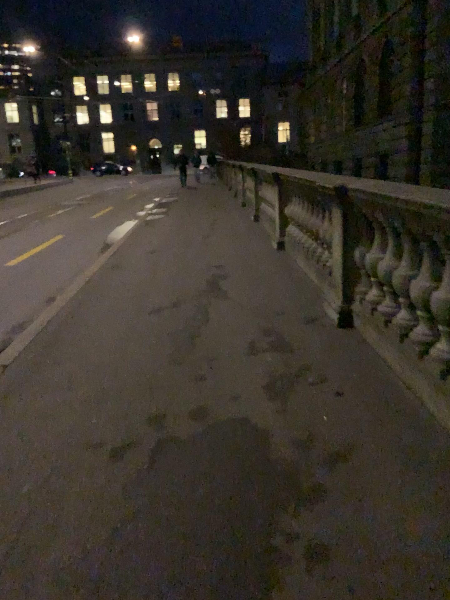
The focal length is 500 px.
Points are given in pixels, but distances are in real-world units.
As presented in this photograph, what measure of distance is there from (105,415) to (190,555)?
120 centimetres

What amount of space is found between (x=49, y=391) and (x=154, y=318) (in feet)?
4.65

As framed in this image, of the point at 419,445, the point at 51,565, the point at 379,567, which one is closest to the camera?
the point at 379,567

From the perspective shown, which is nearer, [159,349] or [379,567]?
[379,567]

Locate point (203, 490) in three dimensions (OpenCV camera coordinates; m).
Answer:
(-0.08, 0.82, 2.10)

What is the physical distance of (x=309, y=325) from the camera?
12.7 ft

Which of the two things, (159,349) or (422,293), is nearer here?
(422,293)

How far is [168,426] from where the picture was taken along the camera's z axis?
2617mm

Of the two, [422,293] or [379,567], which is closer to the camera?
[379,567]

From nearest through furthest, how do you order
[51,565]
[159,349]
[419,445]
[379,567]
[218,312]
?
[379,567] → [51,565] → [419,445] → [159,349] → [218,312]

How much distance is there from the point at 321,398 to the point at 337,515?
910 mm

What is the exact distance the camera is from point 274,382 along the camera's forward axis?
9.87 feet

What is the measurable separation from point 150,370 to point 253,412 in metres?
0.94

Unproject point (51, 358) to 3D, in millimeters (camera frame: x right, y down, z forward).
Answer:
(-1264, 478, 3682)

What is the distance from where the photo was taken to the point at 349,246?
3703 millimetres

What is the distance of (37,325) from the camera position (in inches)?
177

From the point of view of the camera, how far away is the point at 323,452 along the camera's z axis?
2.27 metres

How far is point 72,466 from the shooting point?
2.34m

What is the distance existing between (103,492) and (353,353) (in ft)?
5.97

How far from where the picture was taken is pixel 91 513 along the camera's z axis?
2.01 m

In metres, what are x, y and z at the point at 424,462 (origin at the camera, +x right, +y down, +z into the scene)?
(0.85, 0.72, 2.14)

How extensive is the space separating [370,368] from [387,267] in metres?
0.63

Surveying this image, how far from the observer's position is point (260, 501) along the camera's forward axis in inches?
78.5
